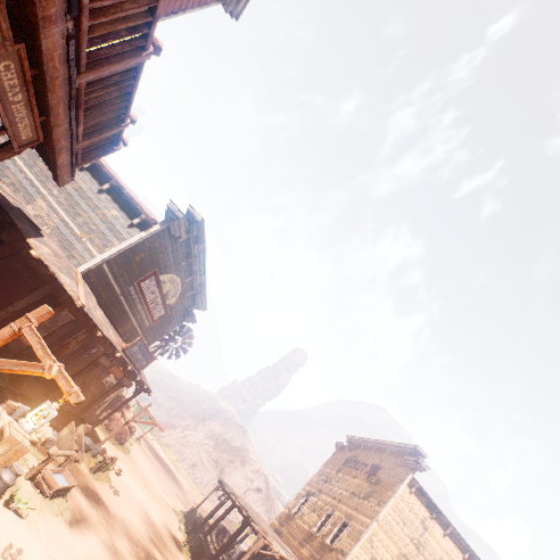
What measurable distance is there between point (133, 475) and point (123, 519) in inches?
349

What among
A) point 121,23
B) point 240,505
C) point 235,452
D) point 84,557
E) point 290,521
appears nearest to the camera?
point 121,23

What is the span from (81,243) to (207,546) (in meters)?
18.2

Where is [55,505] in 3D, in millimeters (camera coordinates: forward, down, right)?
(10103, 6396, -6313)

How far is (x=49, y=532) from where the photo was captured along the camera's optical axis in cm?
883

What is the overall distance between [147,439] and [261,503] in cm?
2502

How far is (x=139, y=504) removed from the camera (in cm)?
1823

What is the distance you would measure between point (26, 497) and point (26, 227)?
6991mm

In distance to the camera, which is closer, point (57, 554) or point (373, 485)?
point (57, 554)

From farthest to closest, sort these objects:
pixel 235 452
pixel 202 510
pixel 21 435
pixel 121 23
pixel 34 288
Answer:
pixel 235 452
pixel 202 510
pixel 34 288
pixel 21 435
pixel 121 23

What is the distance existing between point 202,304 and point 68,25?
1898 centimetres

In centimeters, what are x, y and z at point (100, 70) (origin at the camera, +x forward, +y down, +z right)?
(387, -207, -178)

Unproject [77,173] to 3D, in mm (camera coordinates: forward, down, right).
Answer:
(13631, -3729, -7191)

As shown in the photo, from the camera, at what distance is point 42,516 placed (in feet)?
30.0

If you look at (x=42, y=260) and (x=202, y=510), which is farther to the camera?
(x=202, y=510)

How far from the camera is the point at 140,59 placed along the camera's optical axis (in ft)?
13.5

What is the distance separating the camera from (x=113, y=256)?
12553 mm

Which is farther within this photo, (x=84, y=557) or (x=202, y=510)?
(x=202, y=510)

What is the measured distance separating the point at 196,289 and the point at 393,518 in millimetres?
15702

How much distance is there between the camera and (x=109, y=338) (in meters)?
11.7

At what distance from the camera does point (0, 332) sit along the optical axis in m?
5.29

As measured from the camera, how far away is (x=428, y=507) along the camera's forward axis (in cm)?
1852

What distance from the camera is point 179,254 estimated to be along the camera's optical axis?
15.6 meters
